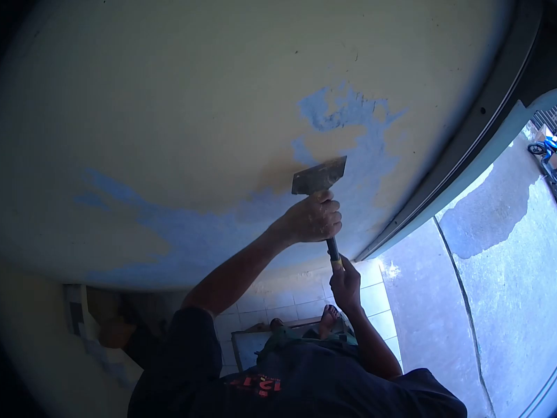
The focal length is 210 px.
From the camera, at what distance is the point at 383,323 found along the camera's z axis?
5.702ft

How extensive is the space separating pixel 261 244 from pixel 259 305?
203.7cm

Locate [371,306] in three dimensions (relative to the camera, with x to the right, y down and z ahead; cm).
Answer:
(90.8, 98.5, 183.9)

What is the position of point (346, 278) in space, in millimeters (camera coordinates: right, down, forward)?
(142, 150, 425)

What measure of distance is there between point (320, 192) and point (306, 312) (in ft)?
6.529

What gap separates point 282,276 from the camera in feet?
7.212

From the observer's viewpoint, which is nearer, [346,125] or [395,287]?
[346,125]

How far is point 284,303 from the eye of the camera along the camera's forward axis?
2.098 meters

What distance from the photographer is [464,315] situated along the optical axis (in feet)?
5.288

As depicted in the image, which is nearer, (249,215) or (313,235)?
(313,235)

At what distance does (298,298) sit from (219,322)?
3.010ft

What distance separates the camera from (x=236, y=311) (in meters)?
2.131

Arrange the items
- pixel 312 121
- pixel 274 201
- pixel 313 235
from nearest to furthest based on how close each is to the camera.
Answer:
pixel 312 121
pixel 313 235
pixel 274 201

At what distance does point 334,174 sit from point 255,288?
6.944ft

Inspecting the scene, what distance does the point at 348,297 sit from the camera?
417 mm

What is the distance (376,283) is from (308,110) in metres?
2.107

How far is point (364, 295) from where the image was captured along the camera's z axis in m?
1.882

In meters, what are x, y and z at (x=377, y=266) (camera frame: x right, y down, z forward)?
(1.020, 0.607, 1.997)

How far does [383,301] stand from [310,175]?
2044 mm

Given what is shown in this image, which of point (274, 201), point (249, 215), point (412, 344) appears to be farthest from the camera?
point (412, 344)

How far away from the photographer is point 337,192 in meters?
0.494

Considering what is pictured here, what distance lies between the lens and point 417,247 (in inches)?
81.85

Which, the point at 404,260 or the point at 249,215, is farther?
the point at 404,260
